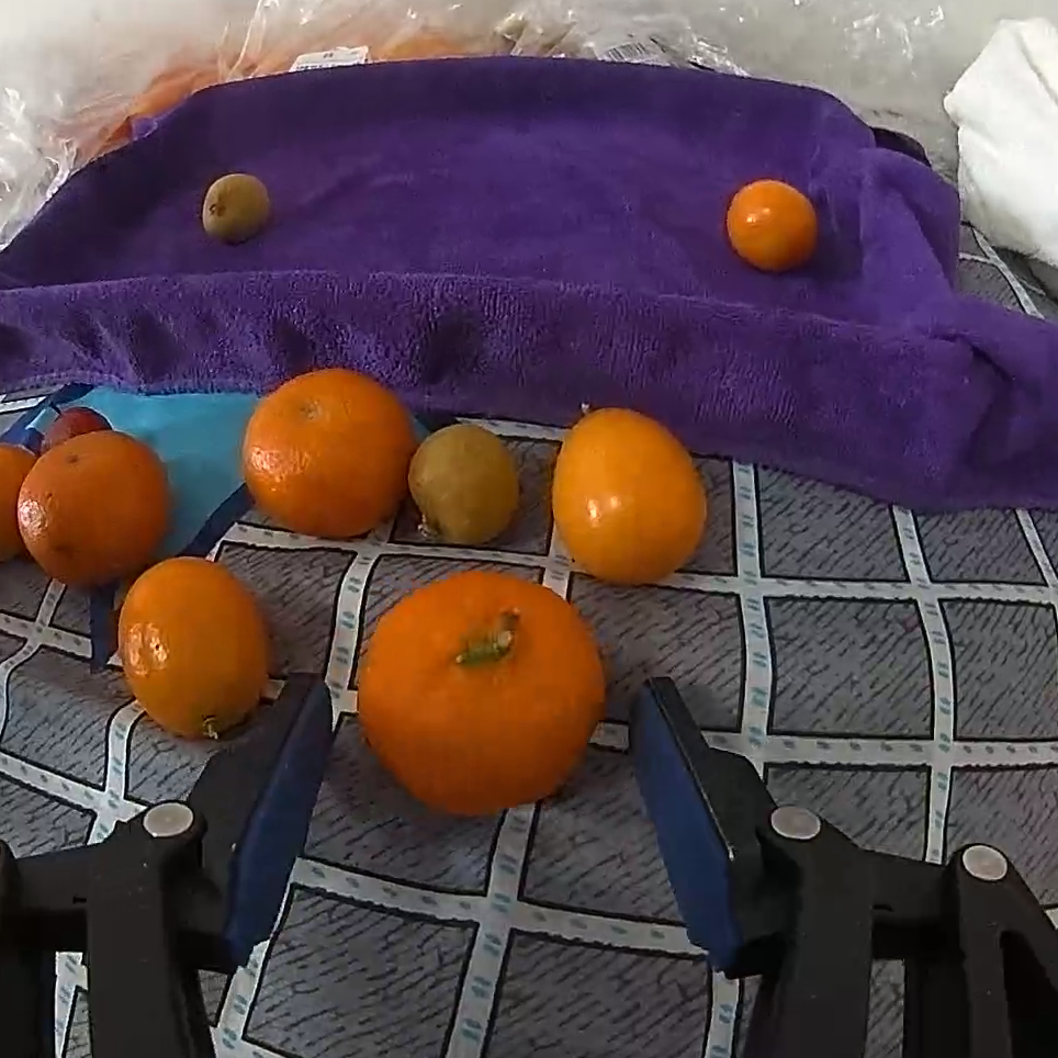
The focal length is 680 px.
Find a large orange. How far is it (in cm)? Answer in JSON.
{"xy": [482, 689], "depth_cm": 9.7}
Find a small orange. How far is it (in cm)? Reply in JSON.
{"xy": [769, 225], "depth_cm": 18.5}
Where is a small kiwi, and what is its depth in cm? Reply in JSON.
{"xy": [237, 206], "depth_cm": 22.3}
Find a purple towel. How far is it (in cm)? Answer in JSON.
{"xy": [520, 234], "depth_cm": 22.0}
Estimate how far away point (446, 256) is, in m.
0.215
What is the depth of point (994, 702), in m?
0.111
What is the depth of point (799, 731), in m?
0.116
